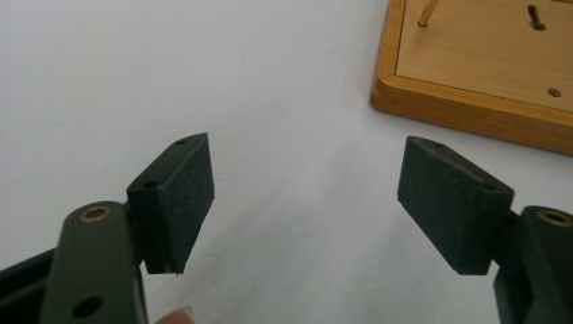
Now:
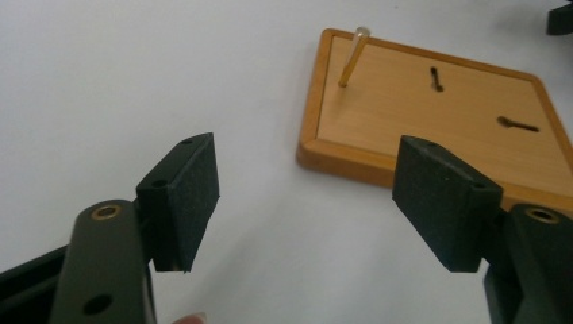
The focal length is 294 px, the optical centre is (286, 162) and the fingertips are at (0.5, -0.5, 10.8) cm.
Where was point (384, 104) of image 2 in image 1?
[471, 43]
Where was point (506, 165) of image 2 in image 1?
out of view
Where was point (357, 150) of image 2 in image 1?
[441, 87]
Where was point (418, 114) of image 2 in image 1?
[513, 52]
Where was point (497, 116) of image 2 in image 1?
out of view
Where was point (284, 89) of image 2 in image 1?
[354, 36]
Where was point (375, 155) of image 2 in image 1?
[462, 92]
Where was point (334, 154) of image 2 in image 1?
[415, 91]
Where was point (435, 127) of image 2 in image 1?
[536, 65]
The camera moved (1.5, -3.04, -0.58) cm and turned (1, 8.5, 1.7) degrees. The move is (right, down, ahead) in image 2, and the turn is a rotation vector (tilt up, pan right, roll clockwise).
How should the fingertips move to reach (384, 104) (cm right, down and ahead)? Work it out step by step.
Match in image 1: (471, 43)
Lens distortion: small
With the camera's turn undone = (471, 43) rotated by (-1, -8.5, -1.7) degrees = (411, 53)
Disparity in y = 53 − 104 = -51 px
Pixels from centre = 53 − 162 = -109 px
Depth = (focal length × move down − pixels from centre × move ahead) ÷ disparity = (294 × (-3.04) − (-109) × (-0.58)) ÷ (-51) = (-893.76 − 63.22) ÷ (-51) = -956.98 ÷ (-51) = 18.8 cm
Right of the camera = (x − centre x) × depth ÷ focal length = (384 − 286) × 18.8 ÷ 294 = 6.3 cm
Down from the camera = (y − centre y) × depth ÷ focal length = (104 − 162) × 18.8 ÷ 294 = -3.7 cm
Offset = (right, down, depth) − fingertips = (6.3, -3.7, 18.8) − (0.5, -0.5, 10.8) = (5.8, -3.2, 8.0) cm
Would the fingertips close on that exact spot? no
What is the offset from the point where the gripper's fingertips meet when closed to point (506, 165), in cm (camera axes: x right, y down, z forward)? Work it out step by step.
Match in image 1: out of view, so can't triangulate
Depth ≈ 16.9 cm
Right of the camera = (x − centre x) × depth ÷ focal length = (506 − 286) × 16.9 ÷ 294 = 12.6 cm
Down from the camera = (y − centre y) × depth ÷ focal length = (165 − 162) × 16.9 ÷ 294 = 0.2 cm
Offset = (right, down, depth) − fingertips = (12.6, 0.2, 16.9) − (0.5, -0.5, 10.8) = (12.1, 0.7, 6.1) cm
Would the fingertips close on that exact spot? no
